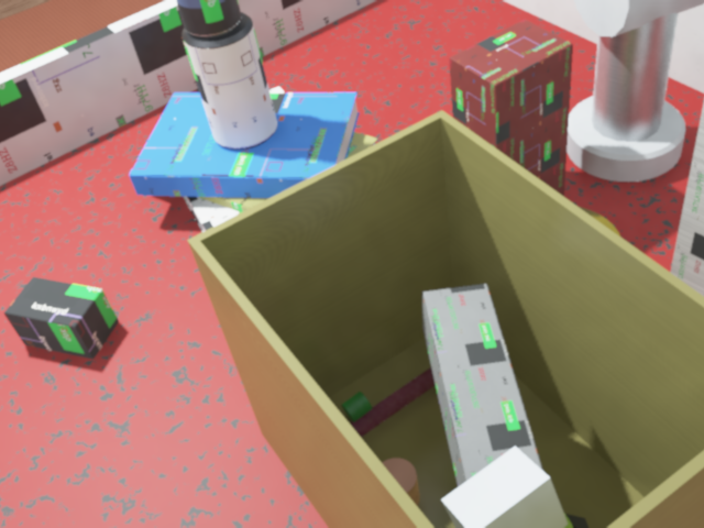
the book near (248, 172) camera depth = 82cm
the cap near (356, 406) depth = 65cm
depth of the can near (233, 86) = 79cm
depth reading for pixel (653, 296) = 47cm
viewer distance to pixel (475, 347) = 54cm
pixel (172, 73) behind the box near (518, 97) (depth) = 32cm
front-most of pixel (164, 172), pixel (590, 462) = Pixel (590, 462)
